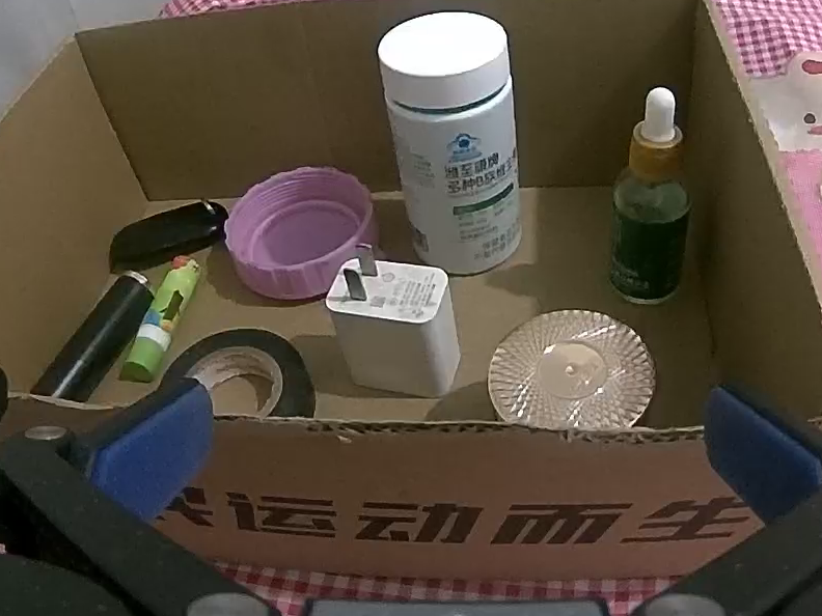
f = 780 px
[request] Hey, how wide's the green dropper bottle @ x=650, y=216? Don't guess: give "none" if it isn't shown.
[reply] 3.1 centimeters
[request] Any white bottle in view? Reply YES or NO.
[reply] YES
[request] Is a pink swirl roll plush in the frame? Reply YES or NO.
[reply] NO
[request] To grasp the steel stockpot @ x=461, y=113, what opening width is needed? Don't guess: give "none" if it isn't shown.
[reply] none
